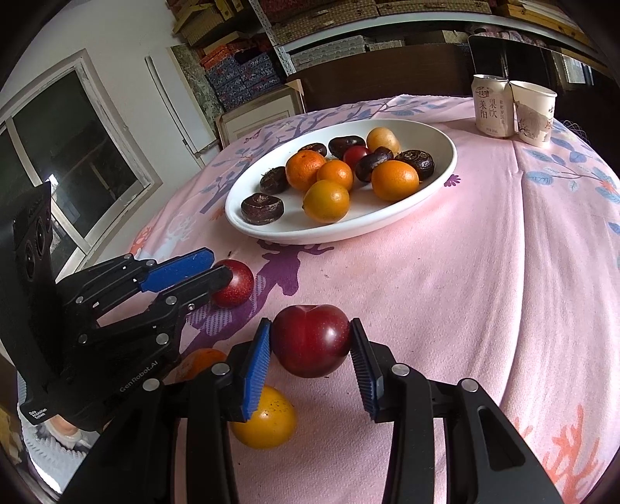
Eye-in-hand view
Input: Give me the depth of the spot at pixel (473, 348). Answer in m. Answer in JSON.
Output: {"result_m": 0.102}
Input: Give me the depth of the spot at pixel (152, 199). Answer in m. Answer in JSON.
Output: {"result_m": 1.097}
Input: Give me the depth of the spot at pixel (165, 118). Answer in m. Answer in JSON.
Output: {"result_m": 1.036}
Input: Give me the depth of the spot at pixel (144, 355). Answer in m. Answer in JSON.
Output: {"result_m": 0.088}
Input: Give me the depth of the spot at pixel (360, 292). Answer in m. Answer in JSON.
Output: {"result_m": 0.159}
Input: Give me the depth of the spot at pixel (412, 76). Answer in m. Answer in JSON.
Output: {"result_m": 0.739}
